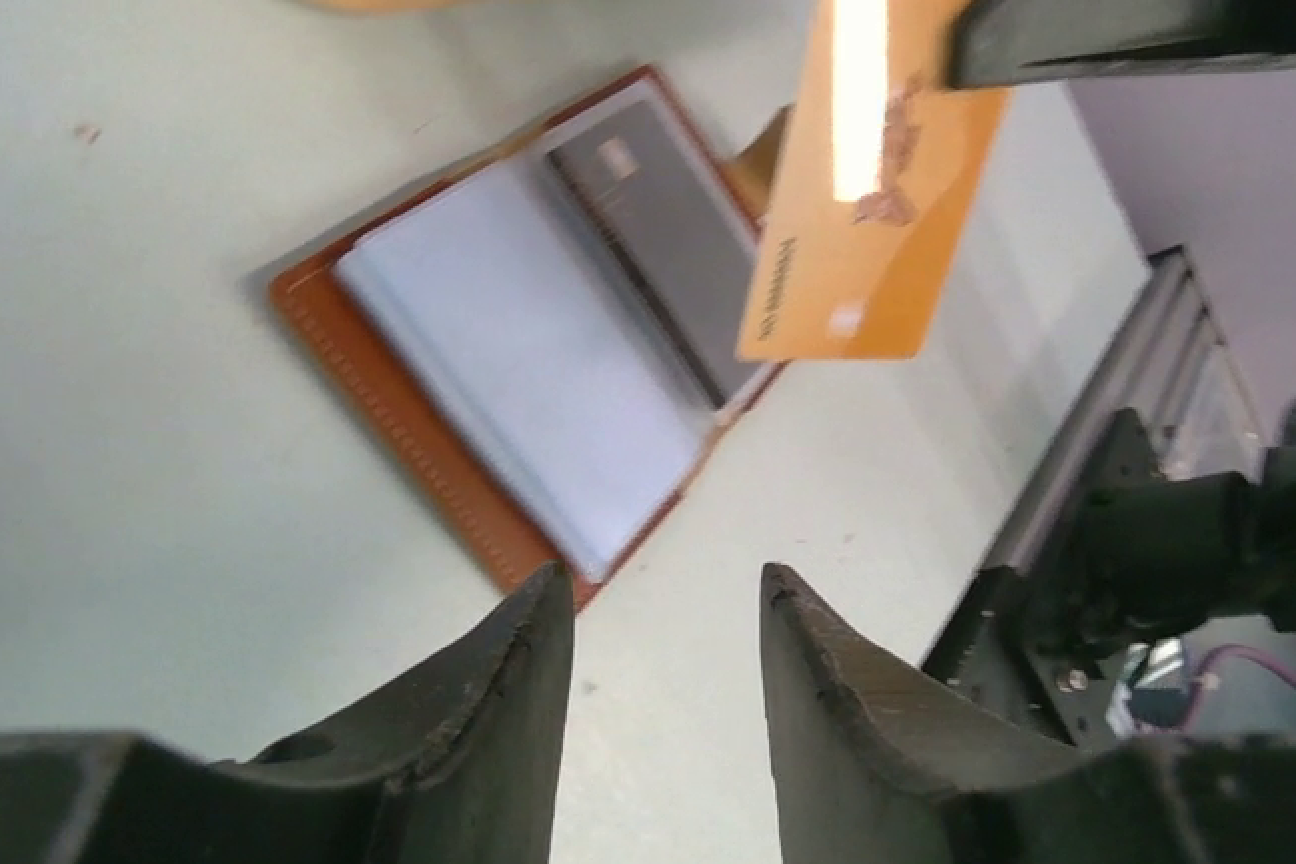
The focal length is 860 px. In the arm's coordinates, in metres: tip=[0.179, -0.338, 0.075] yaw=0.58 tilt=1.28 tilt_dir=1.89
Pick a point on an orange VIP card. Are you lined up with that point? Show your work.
Orange VIP card: pixel (889, 134)
Spot straight below the gripper: (472, 626)
Offset right in the image ≈ 0.042 m
Offset up in the image ≈ 0.099 m
Image right, in the arm's axes = (cos(yaw), sin(yaw)) = (cos(0.58), sin(0.58)) = (0.836, 0.548)
Image up, in the arm's axes = (-sin(yaw), cos(yaw)) = (-0.548, 0.836)
Move = offset right × image right + offset up × image up = 0.042 × (0.836, 0.548) + 0.099 × (-0.548, 0.836) = (-0.019, 0.106) m
Goal = tip + move = (0.179, -0.338) + (-0.019, 0.106) = (0.160, -0.232) m
Distance to move = √((-0.019)² + 0.106²) = 0.108 m
Lined up (within 0.02 m)? 0.108 ≥ 0.02, so no
